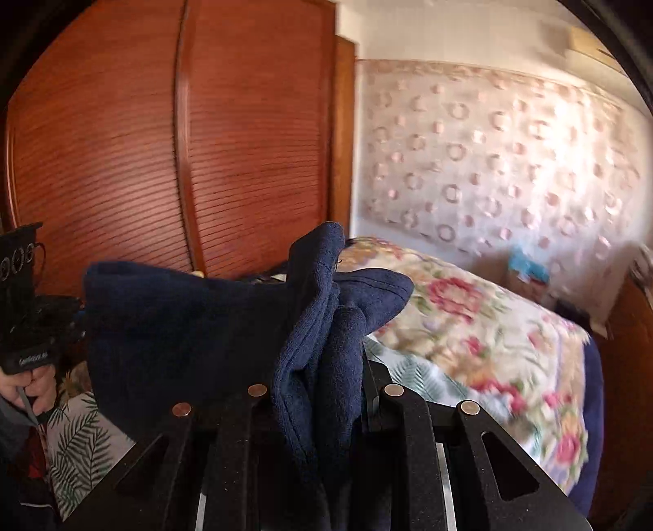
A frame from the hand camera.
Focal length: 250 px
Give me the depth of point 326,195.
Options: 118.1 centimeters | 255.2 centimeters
118.1 centimeters
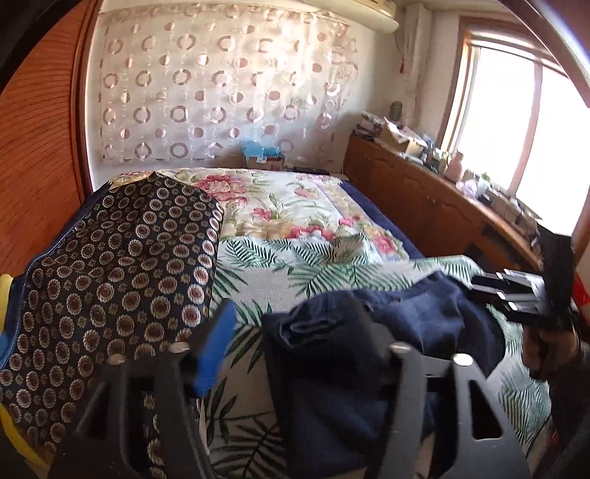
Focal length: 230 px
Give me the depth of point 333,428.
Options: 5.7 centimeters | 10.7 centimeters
10.7 centimeters
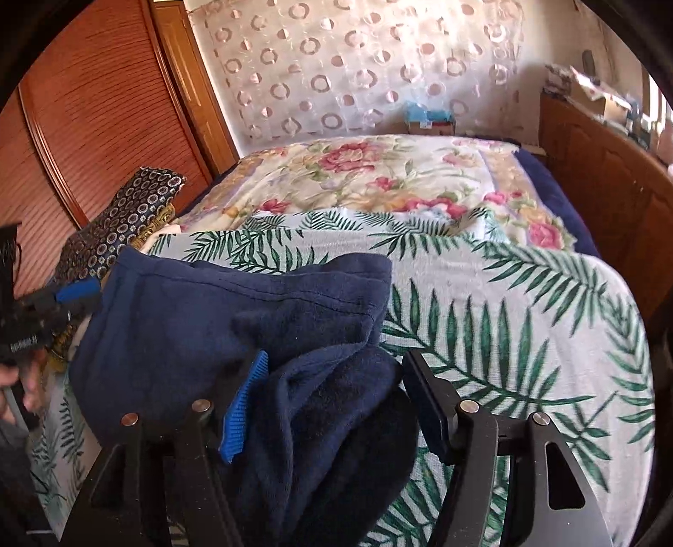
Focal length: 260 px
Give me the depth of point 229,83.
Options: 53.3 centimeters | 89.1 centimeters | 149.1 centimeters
149.1 centimeters
